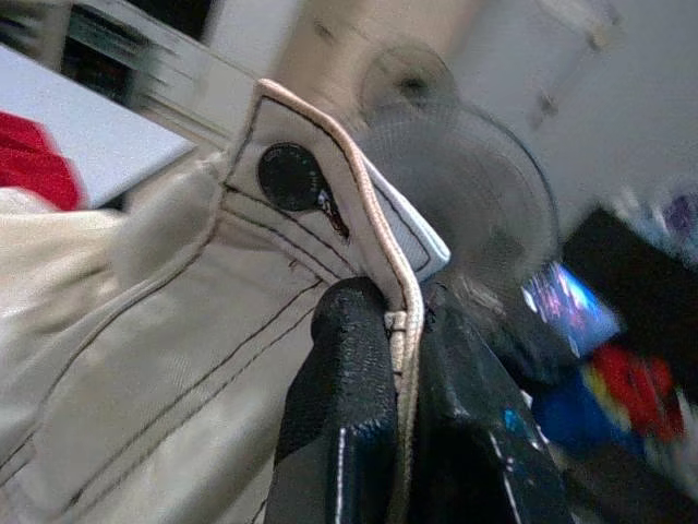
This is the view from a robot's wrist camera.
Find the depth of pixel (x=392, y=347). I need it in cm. The camera is 6.9 cm from pixel (x=392, y=347).
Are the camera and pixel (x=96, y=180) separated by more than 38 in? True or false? False
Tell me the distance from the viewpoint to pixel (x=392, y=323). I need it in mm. Looks like 72 mm.
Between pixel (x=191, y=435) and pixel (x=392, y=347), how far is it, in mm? Just about 57 mm.
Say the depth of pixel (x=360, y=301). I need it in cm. Around 7.5 cm.
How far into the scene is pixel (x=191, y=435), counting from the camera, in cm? 9.8 cm from the camera.
